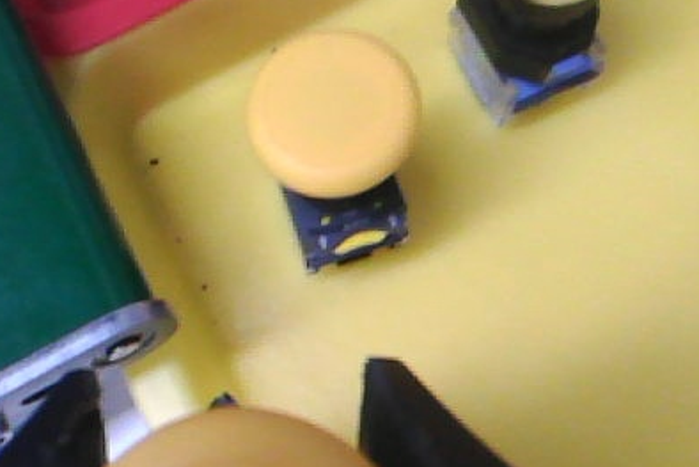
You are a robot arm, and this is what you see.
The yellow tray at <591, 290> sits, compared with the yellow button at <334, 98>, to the right in the photo.
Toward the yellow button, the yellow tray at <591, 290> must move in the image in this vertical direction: up.
